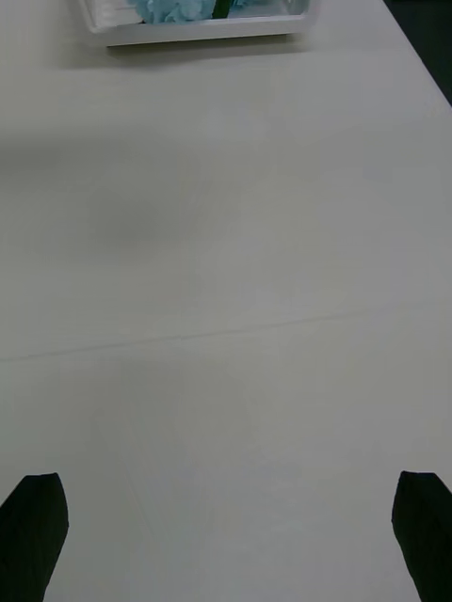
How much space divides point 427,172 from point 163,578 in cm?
52.5

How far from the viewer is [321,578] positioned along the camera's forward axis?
0.913 ft

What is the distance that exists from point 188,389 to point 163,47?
0.543 m

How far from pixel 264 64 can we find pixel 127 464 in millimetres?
583

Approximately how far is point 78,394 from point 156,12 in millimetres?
526

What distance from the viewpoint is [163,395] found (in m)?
0.336

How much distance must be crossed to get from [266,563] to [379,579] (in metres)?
0.087

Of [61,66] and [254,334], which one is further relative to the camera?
[61,66]

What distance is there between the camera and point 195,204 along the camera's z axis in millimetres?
436

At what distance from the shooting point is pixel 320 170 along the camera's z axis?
1.533ft

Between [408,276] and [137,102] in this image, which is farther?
[137,102]

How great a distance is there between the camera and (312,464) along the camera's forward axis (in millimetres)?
314

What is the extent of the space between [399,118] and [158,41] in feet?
1.213

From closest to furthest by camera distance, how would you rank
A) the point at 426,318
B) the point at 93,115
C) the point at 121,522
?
the point at 121,522 → the point at 426,318 → the point at 93,115

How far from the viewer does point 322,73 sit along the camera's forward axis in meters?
0.557

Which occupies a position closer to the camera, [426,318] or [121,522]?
[121,522]

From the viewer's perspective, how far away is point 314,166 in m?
0.470

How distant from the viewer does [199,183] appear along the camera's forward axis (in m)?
0.451

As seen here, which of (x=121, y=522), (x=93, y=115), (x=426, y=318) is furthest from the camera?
(x=93, y=115)

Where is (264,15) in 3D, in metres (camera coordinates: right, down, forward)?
(0.071, -0.476, 0.606)

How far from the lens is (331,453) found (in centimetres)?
31.8

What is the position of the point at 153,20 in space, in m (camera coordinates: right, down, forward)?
(-0.097, -0.406, 0.526)

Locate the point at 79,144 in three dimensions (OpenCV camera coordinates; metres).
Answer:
(-0.183, -0.205, 0.476)
